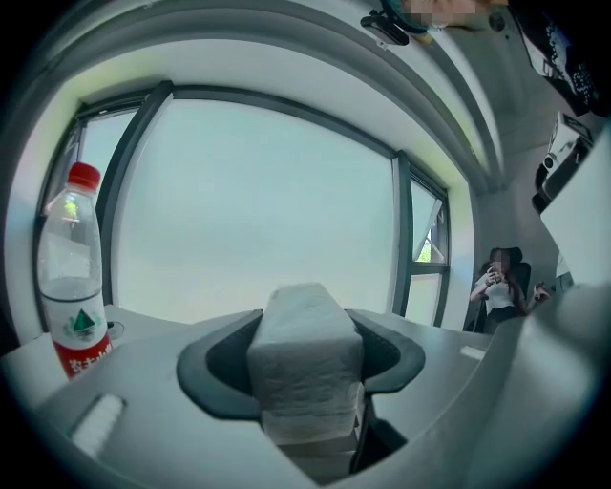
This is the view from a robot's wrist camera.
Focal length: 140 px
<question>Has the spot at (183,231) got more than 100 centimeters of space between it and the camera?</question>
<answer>no</answer>
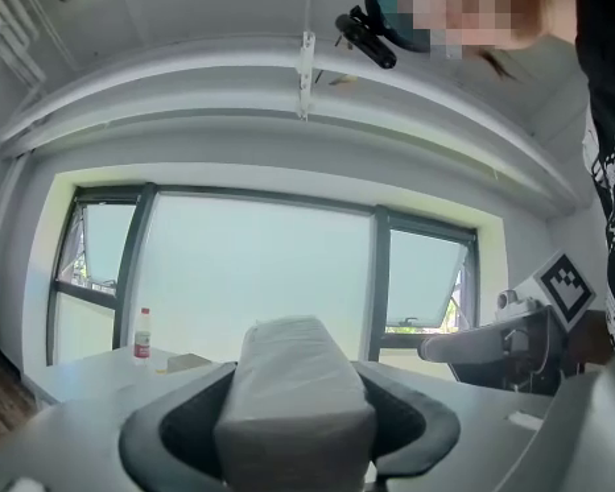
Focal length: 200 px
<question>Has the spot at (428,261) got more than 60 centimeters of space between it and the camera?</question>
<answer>yes</answer>
